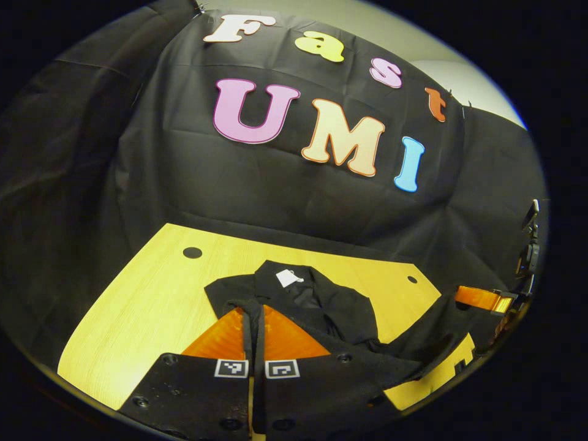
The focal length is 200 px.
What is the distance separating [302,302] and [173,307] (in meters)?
0.254

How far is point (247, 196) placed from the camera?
2.320 feet

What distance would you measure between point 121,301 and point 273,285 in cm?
31.8

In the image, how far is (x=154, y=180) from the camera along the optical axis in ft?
2.016

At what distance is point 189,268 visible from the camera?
0.381 meters

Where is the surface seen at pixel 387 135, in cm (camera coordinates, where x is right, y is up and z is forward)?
(42.0, 40.5, 69.0)

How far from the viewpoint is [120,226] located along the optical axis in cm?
57.7

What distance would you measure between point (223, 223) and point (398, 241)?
2.718 feet

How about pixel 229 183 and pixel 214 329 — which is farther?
pixel 229 183

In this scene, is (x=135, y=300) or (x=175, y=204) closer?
(x=135, y=300)

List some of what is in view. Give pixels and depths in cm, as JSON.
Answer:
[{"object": "small white label", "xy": [287, 278], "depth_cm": 43.5}, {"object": "black garment", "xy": [321, 302], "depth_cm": 37.1}, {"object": "yellow table", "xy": [141, 319], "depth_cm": 20.5}]

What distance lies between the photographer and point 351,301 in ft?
1.313

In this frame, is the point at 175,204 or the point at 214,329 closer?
the point at 214,329

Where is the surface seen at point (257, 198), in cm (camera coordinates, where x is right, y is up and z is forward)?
(-13.6, 9.3, 71.6)

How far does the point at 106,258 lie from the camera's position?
0.485m

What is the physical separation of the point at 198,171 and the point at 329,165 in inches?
19.49

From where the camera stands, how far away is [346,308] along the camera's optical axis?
369 millimetres

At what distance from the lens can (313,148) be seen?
26.47 inches
